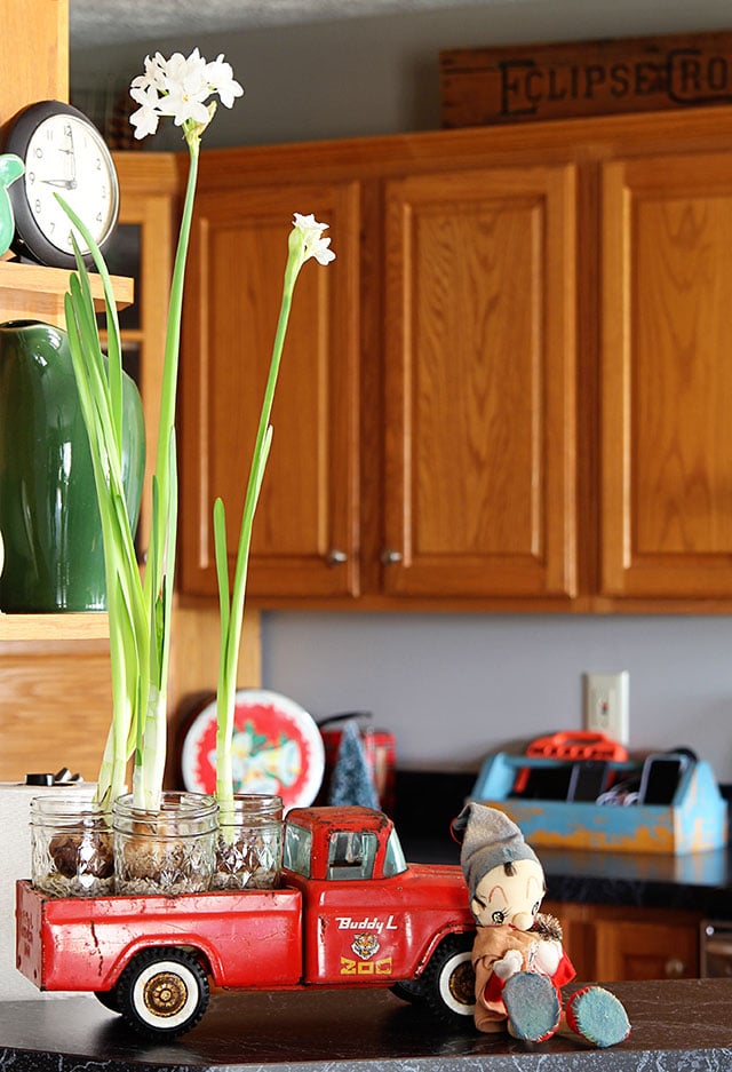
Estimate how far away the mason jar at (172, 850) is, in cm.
211.0
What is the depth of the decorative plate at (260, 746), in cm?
406.9
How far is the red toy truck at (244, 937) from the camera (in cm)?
215.2
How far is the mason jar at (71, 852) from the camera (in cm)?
213.7
